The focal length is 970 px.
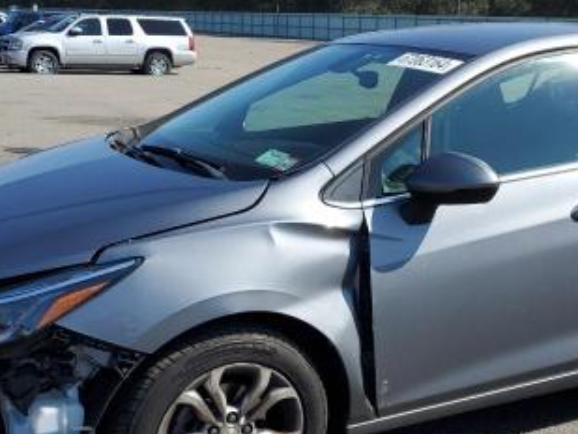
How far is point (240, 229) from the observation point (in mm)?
3109

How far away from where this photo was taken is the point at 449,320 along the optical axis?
3.36 meters

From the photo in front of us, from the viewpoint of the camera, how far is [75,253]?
3.02 metres

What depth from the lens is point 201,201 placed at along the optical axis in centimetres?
319

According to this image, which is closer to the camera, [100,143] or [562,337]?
[562,337]

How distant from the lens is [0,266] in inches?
119

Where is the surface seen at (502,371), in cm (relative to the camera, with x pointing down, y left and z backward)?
(57, -79, -353)

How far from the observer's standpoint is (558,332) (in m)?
3.60

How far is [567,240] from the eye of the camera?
353 cm

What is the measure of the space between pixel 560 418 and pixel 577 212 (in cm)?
104

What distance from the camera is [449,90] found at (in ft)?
11.6

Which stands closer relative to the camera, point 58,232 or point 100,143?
point 58,232

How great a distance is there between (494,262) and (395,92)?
744 mm

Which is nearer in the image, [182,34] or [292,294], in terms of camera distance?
[292,294]

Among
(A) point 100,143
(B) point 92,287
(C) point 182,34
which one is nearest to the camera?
(B) point 92,287

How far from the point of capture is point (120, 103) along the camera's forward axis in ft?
62.7

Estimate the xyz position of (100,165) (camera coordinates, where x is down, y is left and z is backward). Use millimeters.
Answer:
(-199, 727, -3831)

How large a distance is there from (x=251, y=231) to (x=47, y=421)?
2.73ft

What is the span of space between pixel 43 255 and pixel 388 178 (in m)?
1.16

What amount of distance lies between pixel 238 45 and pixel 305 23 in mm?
16765

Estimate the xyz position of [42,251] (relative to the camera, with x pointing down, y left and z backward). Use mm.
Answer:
(106, 749, -3035)

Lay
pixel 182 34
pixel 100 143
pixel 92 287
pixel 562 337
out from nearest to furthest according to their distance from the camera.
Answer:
pixel 92 287, pixel 562 337, pixel 100 143, pixel 182 34

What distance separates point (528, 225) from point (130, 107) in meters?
15.5
